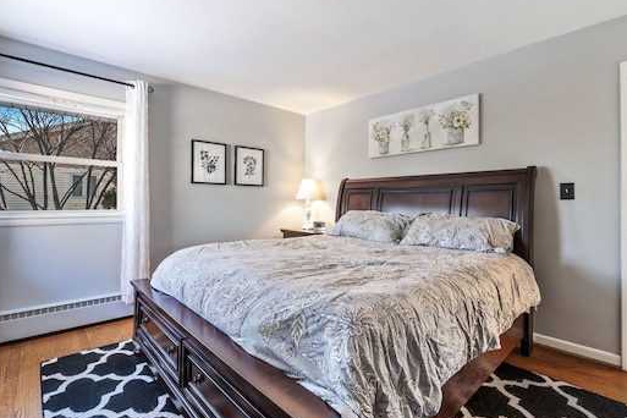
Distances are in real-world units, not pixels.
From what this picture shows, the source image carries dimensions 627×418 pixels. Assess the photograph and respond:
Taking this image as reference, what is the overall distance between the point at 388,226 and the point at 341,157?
61.0 inches

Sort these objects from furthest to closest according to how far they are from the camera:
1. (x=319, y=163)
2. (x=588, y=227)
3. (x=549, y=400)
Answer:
(x=319, y=163), (x=588, y=227), (x=549, y=400)

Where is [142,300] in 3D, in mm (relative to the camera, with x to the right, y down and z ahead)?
(-1139, 607, 2154)

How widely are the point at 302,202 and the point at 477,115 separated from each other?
260cm

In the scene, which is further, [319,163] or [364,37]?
[319,163]

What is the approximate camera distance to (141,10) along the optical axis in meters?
2.17

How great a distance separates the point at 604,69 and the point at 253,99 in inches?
133

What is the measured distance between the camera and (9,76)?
2.60m

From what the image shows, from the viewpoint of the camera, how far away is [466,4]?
2029 millimetres

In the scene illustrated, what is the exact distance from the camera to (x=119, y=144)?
10.5 feet

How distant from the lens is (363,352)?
97cm

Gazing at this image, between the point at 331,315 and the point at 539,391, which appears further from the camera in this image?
the point at 539,391

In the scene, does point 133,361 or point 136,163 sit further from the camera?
point 136,163

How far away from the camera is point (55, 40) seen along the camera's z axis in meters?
2.61

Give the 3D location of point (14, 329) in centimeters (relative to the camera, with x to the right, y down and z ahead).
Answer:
(-242, 98, 265)

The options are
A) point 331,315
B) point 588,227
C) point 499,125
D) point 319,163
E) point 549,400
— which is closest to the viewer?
point 331,315

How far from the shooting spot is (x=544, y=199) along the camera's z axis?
97.6 inches

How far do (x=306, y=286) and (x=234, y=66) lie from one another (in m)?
2.52

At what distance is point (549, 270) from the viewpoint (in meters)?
2.46

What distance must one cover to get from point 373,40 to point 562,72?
148cm

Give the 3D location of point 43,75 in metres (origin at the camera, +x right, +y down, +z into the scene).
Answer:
(-2.28, -1.13, 2.74)

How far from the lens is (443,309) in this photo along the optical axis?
132cm

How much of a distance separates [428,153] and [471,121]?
0.50 meters
